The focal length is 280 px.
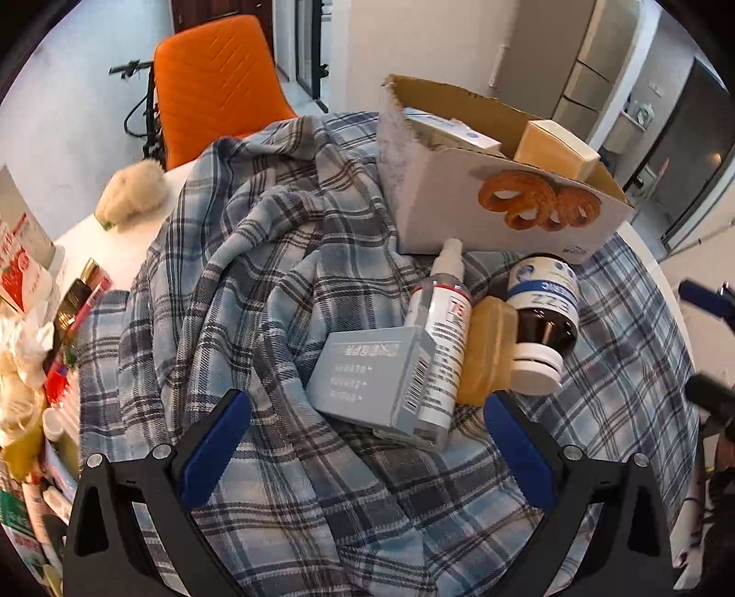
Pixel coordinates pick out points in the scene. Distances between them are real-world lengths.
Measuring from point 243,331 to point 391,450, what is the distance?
115mm

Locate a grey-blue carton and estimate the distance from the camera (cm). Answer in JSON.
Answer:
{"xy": [372, 381], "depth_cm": 11.9}

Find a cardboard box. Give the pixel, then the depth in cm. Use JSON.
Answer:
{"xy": [496, 216], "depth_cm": 17.2}

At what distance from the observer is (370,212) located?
0.209m

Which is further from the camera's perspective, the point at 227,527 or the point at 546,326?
the point at 546,326

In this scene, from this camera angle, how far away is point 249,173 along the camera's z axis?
9.45 inches

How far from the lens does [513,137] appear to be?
0.744ft

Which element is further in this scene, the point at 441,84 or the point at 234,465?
the point at 441,84

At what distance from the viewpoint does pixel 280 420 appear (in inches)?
5.67

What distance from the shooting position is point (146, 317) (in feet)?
0.505

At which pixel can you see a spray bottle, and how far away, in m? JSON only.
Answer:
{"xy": [443, 340], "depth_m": 0.141}

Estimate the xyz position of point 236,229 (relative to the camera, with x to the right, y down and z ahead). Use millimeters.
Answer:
(-89, -54, 170)

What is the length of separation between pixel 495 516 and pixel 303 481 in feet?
0.373

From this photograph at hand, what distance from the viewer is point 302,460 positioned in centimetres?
13.6

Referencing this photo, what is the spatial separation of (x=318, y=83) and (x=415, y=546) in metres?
2.692

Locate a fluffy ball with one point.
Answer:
(133, 193)

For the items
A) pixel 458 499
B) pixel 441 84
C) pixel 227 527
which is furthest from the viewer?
pixel 441 84

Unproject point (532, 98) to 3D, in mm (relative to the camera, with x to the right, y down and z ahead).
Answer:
(916, -1182, 1035)

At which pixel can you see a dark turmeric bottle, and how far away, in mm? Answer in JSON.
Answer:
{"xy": [542, 322], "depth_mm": 140}

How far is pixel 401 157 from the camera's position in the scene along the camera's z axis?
164mm

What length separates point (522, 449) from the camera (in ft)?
0.240

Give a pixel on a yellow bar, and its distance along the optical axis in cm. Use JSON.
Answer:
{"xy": [487, 358], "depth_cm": 13.4}

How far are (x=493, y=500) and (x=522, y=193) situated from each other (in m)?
0.193
